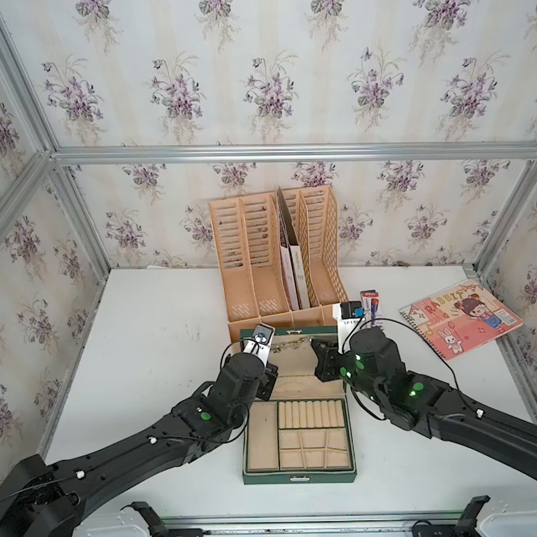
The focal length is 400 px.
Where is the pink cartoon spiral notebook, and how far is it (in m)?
(459, 320), 1.103 m
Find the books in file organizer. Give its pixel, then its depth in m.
(295, 255), 0.868 m
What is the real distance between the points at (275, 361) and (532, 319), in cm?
72.3
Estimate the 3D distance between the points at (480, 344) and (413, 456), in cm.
38.0
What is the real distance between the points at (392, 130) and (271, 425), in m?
0.76
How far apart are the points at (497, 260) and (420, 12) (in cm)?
73.1
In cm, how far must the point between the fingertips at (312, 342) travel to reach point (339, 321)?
10.9
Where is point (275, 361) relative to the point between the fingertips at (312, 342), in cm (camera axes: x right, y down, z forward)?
-7.6, 5.0, 7.3
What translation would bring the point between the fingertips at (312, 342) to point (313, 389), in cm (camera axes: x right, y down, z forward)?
1.2, 11.9, 11.3
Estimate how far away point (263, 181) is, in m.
1.07
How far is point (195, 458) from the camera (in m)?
0.59
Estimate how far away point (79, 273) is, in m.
1.14
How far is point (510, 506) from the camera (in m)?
0.61
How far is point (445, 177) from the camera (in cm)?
105.5
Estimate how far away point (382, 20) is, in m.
0.80
